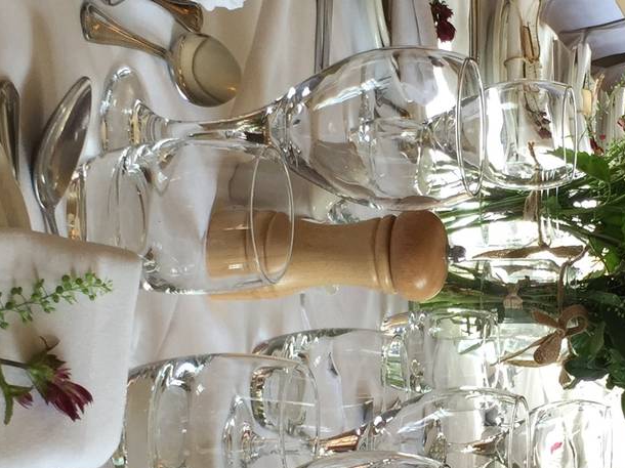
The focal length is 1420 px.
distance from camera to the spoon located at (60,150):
0.63 meters
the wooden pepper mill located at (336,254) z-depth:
0.72 meters
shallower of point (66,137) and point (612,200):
point (66,137)
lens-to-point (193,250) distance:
0.63 meters
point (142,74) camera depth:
0.71 meters
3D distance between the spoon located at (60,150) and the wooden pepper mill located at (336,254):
0.15 meters
